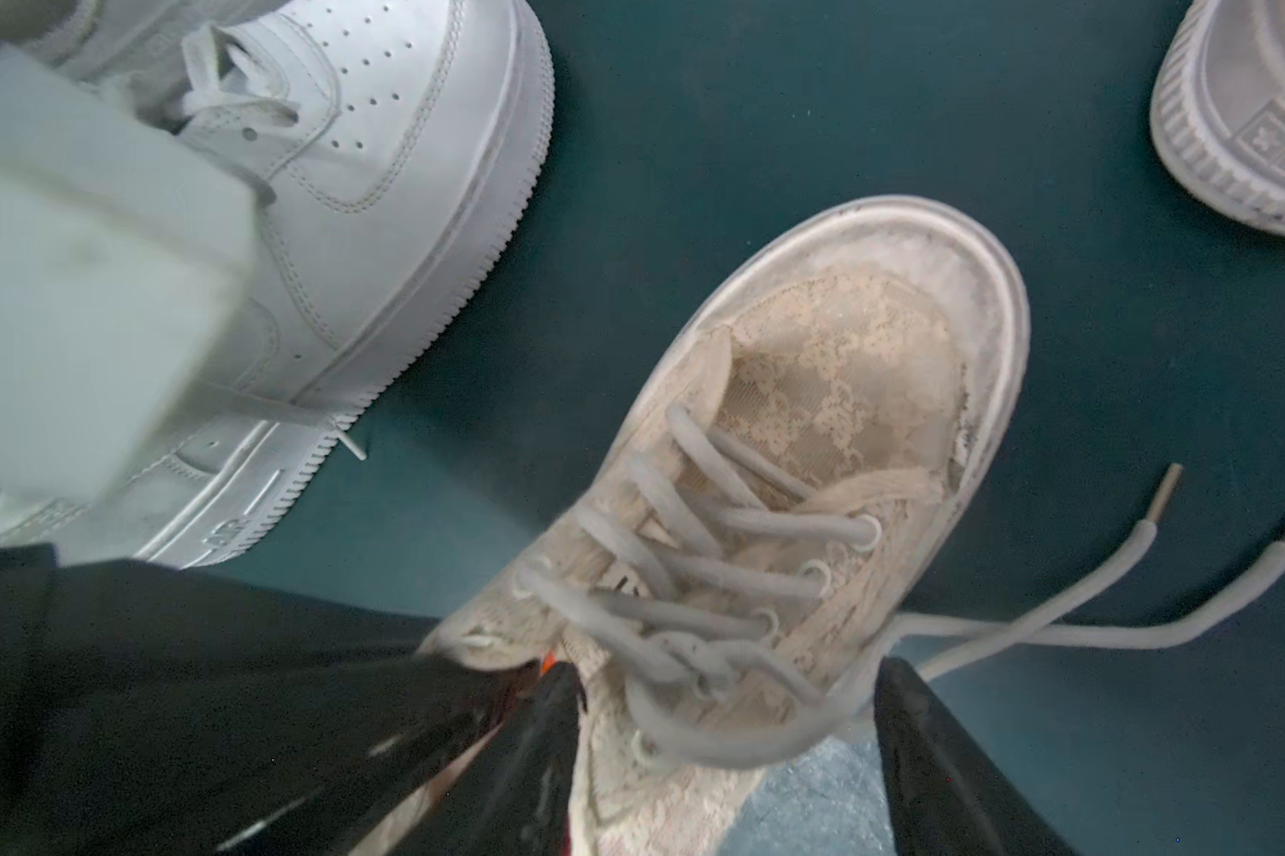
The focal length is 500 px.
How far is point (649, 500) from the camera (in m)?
0.114
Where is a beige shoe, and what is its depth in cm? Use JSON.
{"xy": [823, 446], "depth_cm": 14.2}
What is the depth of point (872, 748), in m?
0.164
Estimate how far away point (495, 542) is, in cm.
20.5
